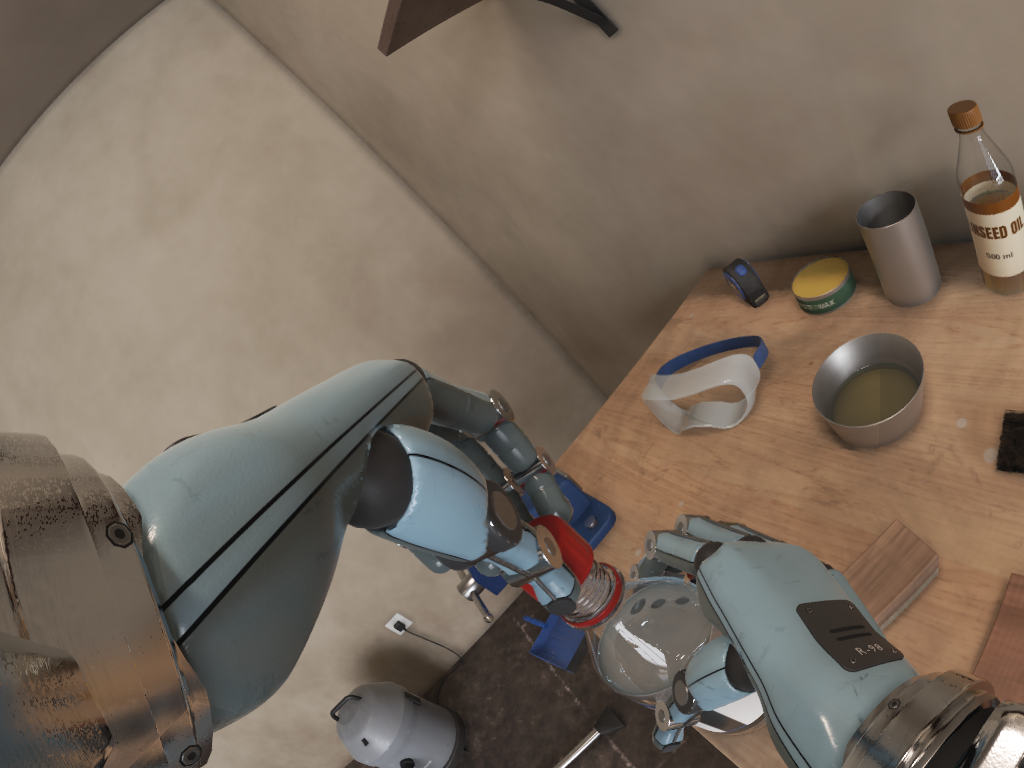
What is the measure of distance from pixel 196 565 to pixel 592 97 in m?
0.82

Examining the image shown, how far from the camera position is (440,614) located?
1768mm

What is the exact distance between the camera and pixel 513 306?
1.76 m

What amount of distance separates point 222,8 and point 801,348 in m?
2.19

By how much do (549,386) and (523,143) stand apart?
107.3cm

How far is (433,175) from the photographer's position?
4.436 feet

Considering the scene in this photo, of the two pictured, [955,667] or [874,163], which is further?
[874,163]

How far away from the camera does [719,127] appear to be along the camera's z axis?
1.824 ft

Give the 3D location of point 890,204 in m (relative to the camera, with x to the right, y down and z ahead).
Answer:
(0.441, -0.209, 0.392)

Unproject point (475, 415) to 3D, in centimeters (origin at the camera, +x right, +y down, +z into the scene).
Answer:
(-1.4, 1.2, 18.5)

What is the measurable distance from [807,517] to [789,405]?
0.498 feet

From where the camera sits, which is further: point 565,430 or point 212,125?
point 565,430

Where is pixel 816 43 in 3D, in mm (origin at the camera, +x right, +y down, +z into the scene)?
(340, -380, 346)

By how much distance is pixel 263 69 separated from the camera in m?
1.30

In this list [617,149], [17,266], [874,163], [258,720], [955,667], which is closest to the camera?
[955,667]

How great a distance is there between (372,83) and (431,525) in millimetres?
1367

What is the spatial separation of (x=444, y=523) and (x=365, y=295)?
156.1 centimetres

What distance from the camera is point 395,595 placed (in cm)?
169.1

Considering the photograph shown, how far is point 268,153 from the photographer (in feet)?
4.48

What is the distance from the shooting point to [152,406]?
1.30 metres

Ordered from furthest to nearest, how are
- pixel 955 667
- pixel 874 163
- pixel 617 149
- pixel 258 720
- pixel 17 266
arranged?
pixel 258 720
pixel 17 266
pixel 617 149
pixel 874 163
pixel 955 667

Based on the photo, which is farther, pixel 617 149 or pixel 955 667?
pixel 617 149

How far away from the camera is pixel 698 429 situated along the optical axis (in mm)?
555
